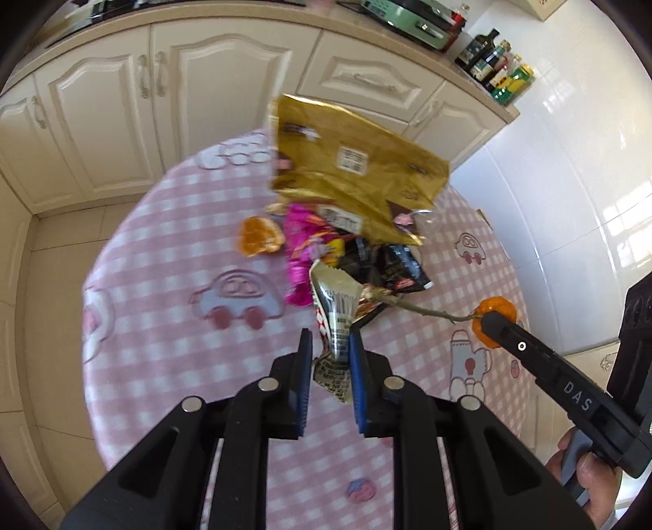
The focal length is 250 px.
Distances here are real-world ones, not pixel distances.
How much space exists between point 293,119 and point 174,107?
0.63 meters

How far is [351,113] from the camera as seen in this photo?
0.435ft

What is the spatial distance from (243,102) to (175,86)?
0.21 meters

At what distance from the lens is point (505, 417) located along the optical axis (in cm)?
23.7

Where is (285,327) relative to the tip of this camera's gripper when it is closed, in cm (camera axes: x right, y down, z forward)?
(-3.3, 0.8, 5.7)

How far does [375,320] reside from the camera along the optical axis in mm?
218

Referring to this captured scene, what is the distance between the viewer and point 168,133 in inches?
22.02

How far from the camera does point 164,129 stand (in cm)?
53.7

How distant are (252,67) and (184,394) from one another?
67.6cm

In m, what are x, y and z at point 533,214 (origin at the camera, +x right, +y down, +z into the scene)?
(0.775, -0.219, 0.693)

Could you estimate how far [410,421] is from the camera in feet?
0.19

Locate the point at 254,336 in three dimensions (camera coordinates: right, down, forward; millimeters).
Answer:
(-55, 48, 177)

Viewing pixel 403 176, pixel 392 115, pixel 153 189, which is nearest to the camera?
pixel 403 176

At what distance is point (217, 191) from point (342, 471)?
0.871 feet

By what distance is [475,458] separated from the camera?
0.136 ft

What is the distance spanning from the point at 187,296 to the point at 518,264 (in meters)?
1.06

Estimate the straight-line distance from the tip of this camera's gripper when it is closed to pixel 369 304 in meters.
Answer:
0.08

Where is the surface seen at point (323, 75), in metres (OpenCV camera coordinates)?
(-0.013, -0.524, 0.516)

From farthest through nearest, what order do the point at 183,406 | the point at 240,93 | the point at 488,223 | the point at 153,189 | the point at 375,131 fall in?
1. the point at 488,223
2. the point at 240,93
3. the point at 153,189
4. the point at 375,131
5. the point at 183,406

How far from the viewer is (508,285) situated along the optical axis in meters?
0.32

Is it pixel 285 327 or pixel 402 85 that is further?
pixel 402 85

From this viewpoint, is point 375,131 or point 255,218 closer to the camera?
point 375,131

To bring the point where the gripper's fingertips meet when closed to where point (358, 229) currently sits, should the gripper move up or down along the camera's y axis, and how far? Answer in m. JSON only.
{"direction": "up", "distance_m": 0.067}

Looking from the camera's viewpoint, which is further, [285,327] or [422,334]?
[422,334]

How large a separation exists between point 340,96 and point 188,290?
2.263 feet

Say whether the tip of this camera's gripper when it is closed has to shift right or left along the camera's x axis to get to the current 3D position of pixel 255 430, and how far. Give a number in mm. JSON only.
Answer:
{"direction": "left", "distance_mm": 19}

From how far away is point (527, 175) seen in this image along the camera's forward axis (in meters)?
0.68
